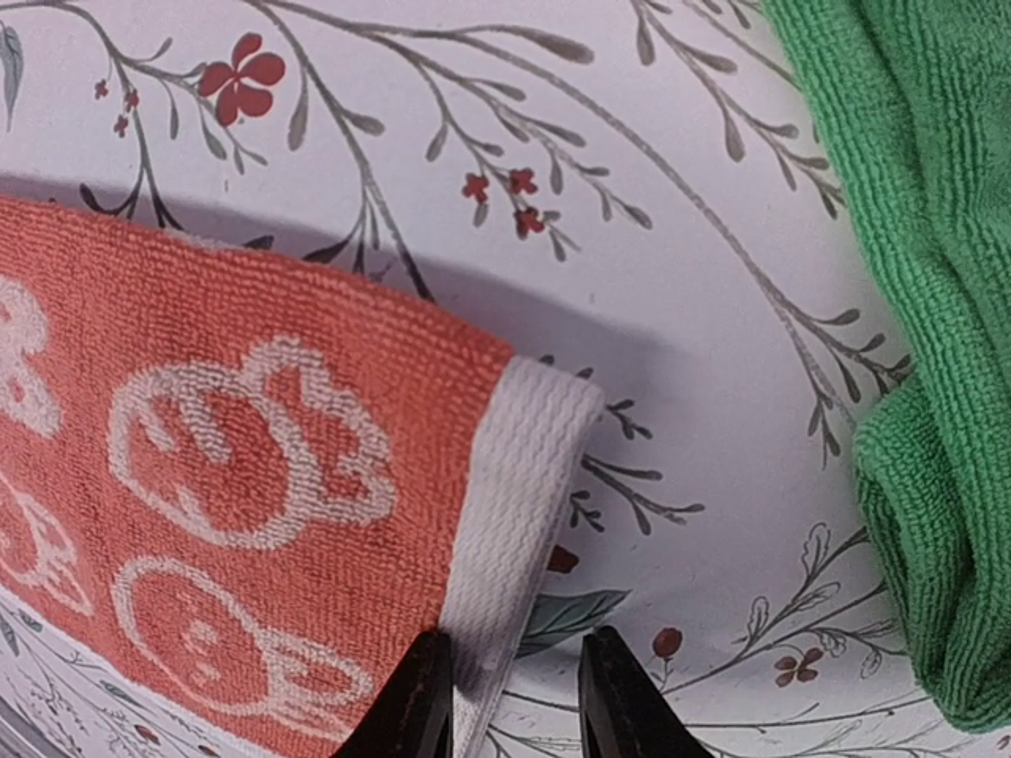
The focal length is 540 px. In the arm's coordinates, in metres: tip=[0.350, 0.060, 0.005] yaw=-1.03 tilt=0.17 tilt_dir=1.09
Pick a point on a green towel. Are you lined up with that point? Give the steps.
Green towel: at (904, 78)
Going straight down, the gripper lands at: (515, 651)
Gap right in the image ≈ 0.053 m
Gap up in the image ≈ 0.099 m
Image right, in the arm's axes = (cos(yaw), sin(yaw)) = (cos(-1.03), sin(-1.03)) = (0.515, -0.857)
Image up, in the arm's axes = (-sin(yaw), cos(yaw)) = (0.857, 0.515)
Move = gap right × image right + gap up × image up = 0.053 × (0.515, -0.857) + 0.099 × (0.857, 0.515) = (0.112, 0.006) m
Target = tip + move = (0.350, 0.060) + (0.112, 0.006) = (0.462, 0.066) m
Length of the move = √(0.112² + 0.006²) = 0.112 m
Lined up (within 0.02 m)? 0.112 ≥ 0.02, so no
